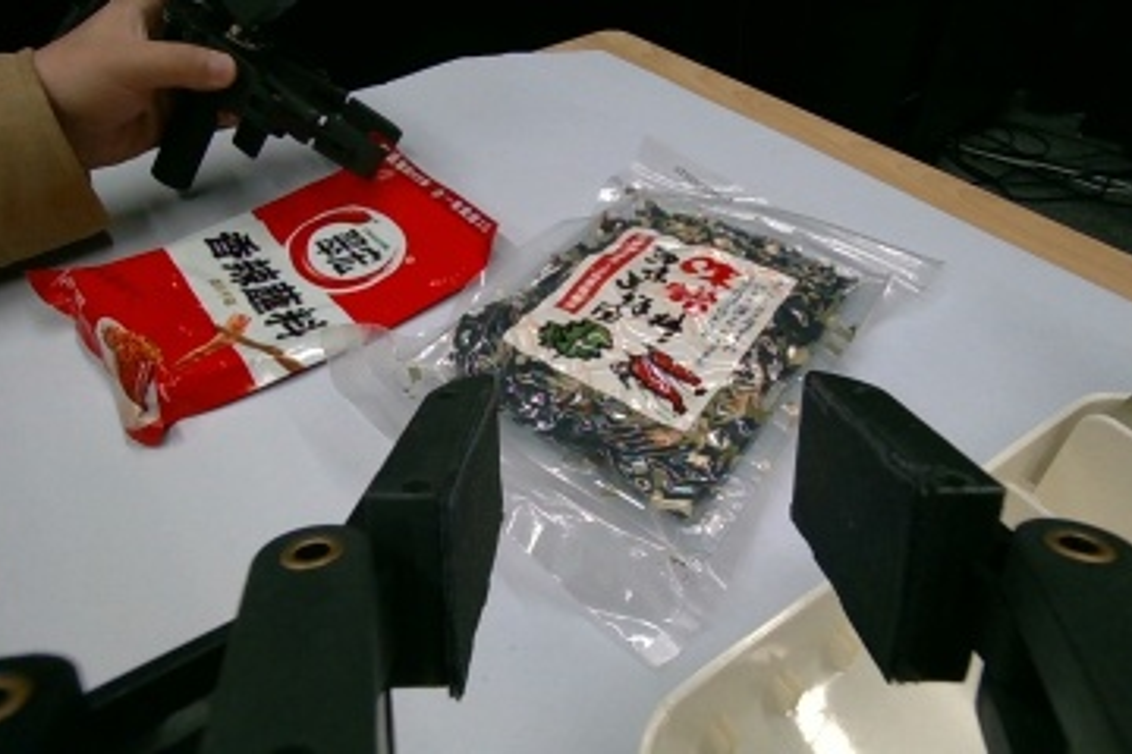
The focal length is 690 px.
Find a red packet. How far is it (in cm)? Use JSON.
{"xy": [199, 315], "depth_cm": 34.7}
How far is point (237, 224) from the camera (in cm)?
41.9
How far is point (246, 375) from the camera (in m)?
0.325
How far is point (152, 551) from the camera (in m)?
0.270
